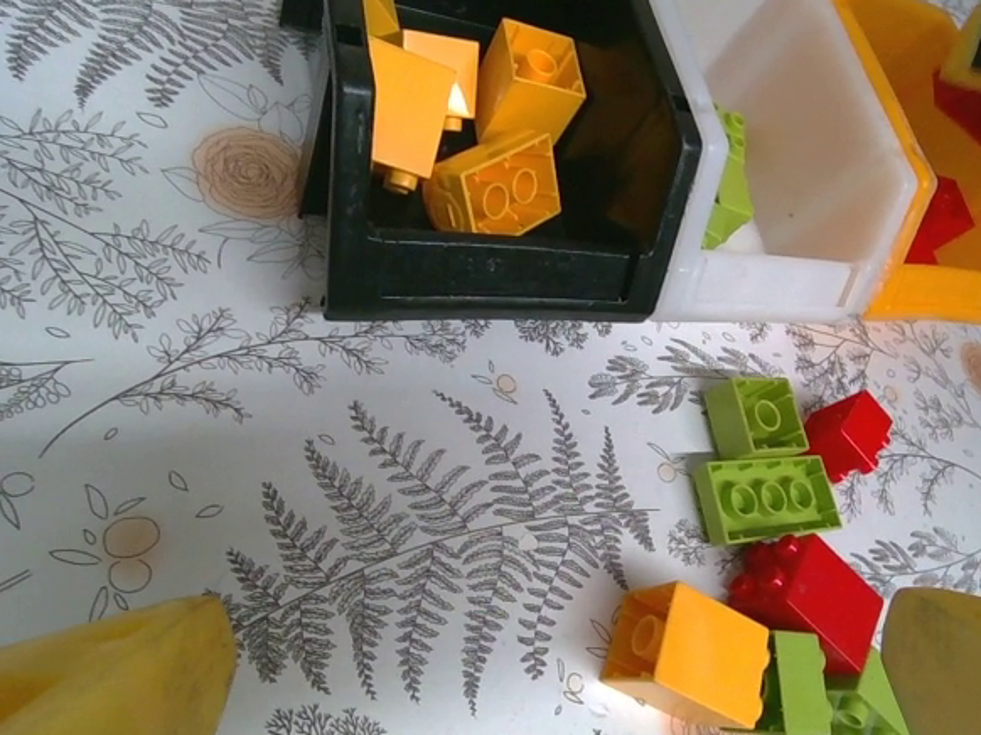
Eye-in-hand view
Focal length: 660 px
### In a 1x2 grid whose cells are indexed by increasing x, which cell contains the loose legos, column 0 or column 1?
Column 1

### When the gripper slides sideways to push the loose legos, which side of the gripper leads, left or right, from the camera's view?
Right

